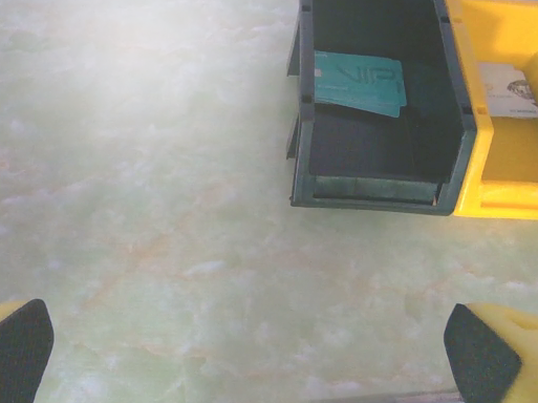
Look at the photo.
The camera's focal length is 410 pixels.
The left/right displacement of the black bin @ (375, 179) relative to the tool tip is 3.5 inches to the right.
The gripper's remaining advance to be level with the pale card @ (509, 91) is 11.8 inches.
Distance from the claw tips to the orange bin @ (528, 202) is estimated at 11.3 inches.
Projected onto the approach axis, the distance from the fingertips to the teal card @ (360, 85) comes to 11.6 inches.
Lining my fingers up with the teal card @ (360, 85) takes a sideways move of 3.9 inches to the right.
